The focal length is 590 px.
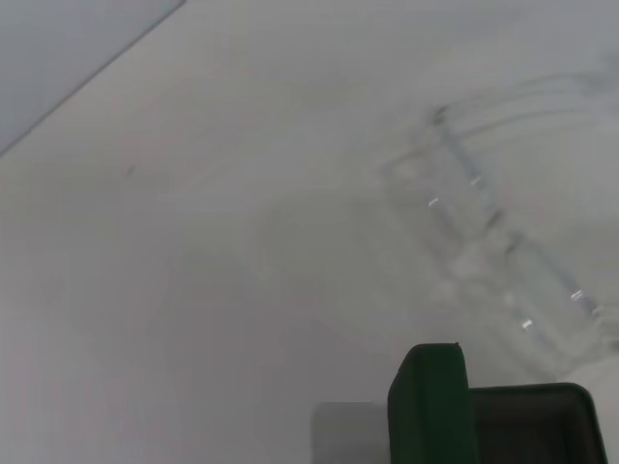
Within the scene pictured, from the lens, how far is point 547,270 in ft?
1.24

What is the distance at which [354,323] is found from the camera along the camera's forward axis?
0.39 meters

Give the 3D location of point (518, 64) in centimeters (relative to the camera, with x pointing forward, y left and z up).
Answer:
(42.0, -15.2, 12.0)

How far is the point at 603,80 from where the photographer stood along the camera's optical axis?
16.09 inches

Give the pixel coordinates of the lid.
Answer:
[430, 407]

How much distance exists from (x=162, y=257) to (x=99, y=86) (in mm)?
160

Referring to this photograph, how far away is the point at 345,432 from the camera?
1.189 feet

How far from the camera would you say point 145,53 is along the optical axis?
0.48m

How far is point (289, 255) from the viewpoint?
40.9cm

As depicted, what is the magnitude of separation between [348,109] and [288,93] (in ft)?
0.16

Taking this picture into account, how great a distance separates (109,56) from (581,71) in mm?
352

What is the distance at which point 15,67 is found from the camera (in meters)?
0.43

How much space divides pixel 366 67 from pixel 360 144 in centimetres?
6.3

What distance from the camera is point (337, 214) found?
414mm

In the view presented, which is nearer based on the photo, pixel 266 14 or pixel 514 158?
pixel 514 158

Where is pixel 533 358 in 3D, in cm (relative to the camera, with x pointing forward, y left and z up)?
(36.1, -14.0, -7.5)

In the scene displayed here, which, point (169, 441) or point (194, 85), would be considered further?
point (194, 85)
